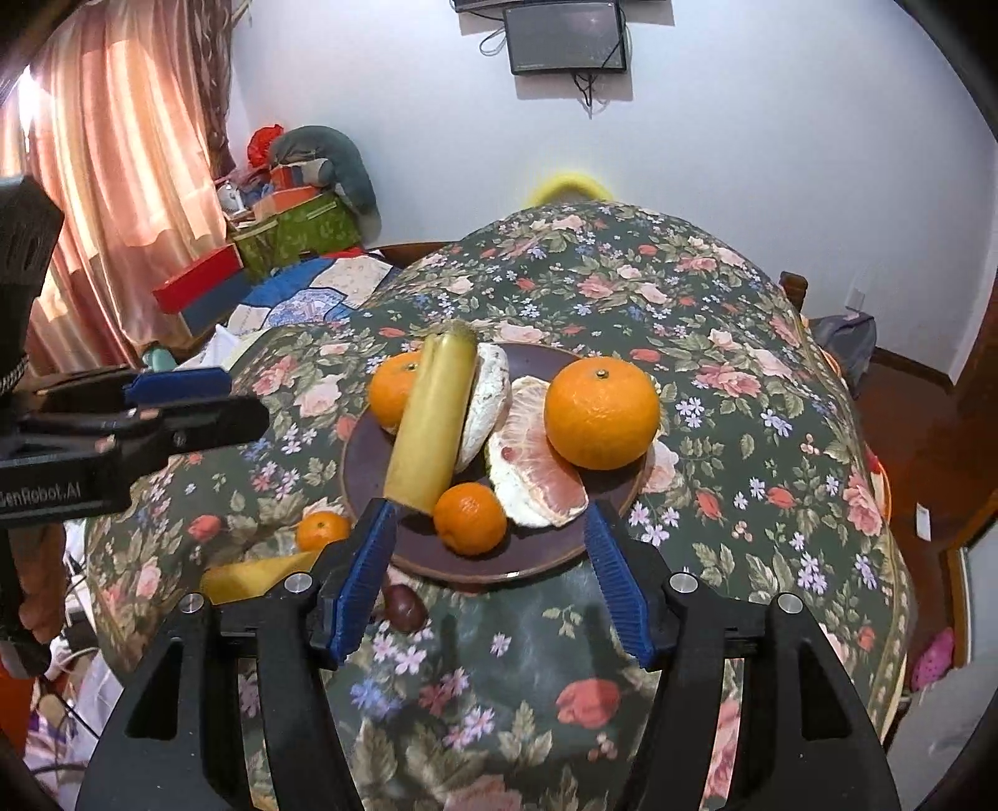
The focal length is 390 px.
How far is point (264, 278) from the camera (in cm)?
145.8
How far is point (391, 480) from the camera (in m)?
0.199
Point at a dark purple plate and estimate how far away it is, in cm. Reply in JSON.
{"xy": [368, 462], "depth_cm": 24.9}
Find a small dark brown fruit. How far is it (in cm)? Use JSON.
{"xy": [404, 609], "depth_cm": 16.8}
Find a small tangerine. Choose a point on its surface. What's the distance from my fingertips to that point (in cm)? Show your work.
Where the fingertips would meet: at (490, 520), depth ≈ 12.9 cm
Small tangerine: at (469, 518), depth ≈ 18.0 cm
Ahead = object depth - fingertip depth = 18.0 - 12.9 = 5.1 cm
Right of the fingertips ≈ -0.9 cm
Down from the fingertips ≈ 1.4 cm
Distance = √(ahead² + right² + down²) = √(5.1² + (-0.9)² + 1.4²) = 5.4 cm
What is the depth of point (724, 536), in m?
0.184
